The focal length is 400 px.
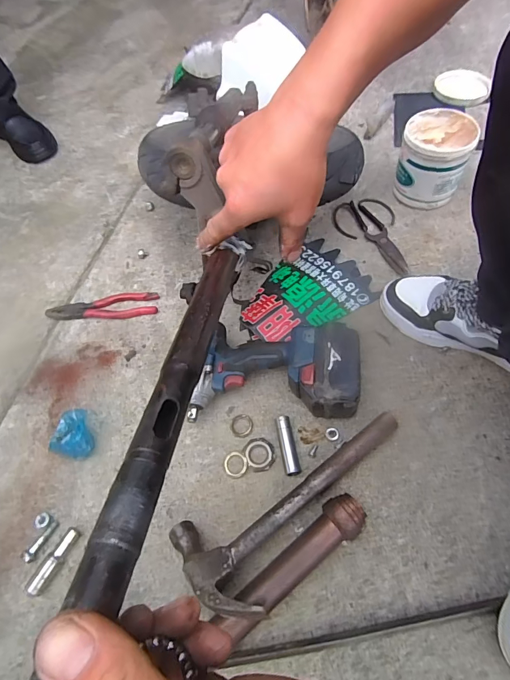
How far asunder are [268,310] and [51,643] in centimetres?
54.1

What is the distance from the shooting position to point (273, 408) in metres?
0.58

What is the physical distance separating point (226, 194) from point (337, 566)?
0.43 m

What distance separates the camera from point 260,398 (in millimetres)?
589

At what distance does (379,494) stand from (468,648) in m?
0.17

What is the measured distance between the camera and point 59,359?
656 millimetres

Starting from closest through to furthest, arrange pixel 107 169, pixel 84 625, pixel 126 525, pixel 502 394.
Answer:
pixel 84 625 < pixel 126 525 < pixel 502 394 < pixel 107 169

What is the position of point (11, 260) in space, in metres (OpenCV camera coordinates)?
(-0.475, -0.155, 0.770)

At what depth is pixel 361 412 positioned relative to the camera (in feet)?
1.84

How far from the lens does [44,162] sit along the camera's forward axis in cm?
90.6

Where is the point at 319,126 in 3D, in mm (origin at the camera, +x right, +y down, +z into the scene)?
(48, -159, 295)

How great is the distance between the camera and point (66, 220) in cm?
81.6

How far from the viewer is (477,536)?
469 mm

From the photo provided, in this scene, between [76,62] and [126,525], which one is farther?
[76,62]

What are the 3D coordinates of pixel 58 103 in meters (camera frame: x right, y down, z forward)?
(-0.509, -0.613, 1.025)

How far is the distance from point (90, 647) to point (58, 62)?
4.713 ft

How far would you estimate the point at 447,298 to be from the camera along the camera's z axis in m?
0.56

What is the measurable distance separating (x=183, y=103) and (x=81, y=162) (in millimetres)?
293

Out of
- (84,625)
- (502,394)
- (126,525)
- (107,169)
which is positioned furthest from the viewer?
(107,169)

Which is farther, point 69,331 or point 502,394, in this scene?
point 69,331

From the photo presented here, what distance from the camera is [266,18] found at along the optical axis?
80.4cm

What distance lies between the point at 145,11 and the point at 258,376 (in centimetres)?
126.6

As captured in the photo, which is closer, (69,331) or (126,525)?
(126,525)
